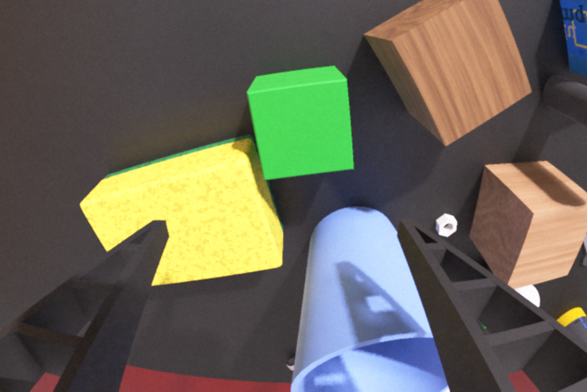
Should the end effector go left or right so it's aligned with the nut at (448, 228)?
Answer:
right
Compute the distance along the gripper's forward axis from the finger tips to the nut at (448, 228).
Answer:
Estimated 7.9 centimeters.
